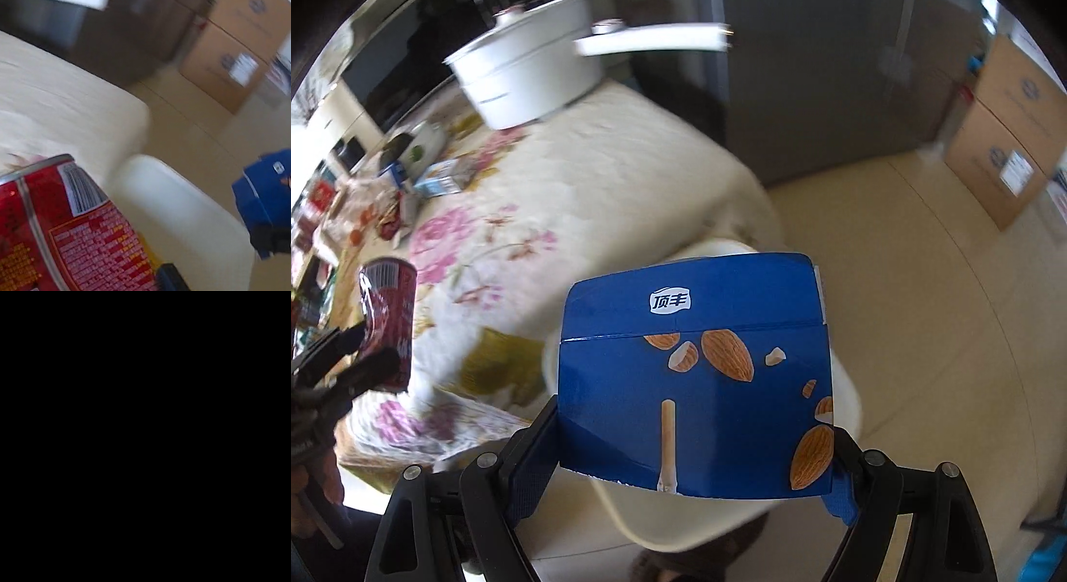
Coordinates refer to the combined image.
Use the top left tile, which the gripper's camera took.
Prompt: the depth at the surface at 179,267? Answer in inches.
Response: The surface at 179,267 sits about 17 inches away.

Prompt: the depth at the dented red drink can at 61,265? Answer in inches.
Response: The dented red drink can at 61,265 sits about 3 inches away.

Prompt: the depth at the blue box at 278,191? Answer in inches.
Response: The blue box at 278,191 sits about 8 inches away.

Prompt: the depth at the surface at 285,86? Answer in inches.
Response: The surface at 285,86 sits about 85 inches away.

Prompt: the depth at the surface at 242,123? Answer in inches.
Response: The surface at 242,123 sits about 51 inches away.

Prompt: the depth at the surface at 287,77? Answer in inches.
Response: The surface at 287,77 sits about 83 inches away.

